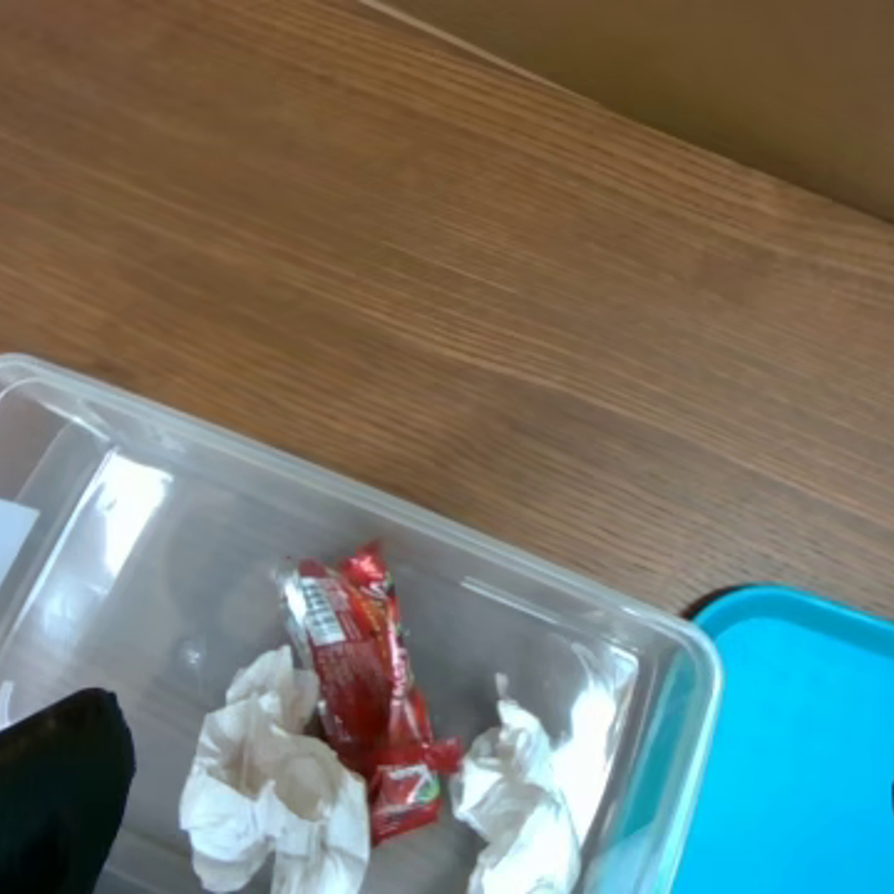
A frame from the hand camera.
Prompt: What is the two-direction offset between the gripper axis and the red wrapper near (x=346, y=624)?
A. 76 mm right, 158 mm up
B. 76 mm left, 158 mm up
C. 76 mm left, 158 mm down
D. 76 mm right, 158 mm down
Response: C

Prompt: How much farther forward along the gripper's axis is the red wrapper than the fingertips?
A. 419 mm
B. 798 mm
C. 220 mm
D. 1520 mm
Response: C

